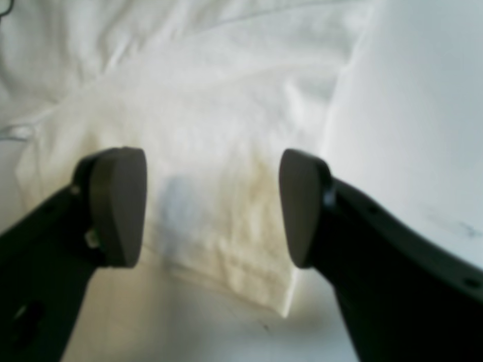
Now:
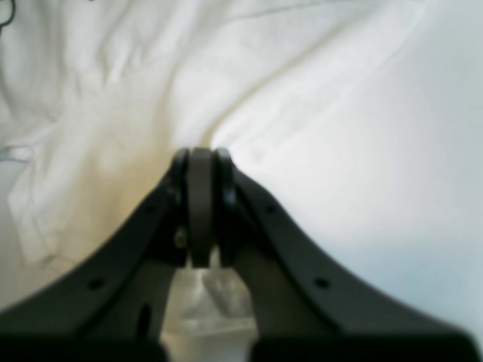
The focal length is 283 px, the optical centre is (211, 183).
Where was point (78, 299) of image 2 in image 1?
on the gripper
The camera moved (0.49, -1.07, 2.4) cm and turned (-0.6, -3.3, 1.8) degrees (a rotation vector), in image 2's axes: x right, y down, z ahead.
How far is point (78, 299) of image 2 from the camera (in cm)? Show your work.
In image 1: it moves with the camera, so can't triangulate
Estimated depth ≈ 5.5 cm
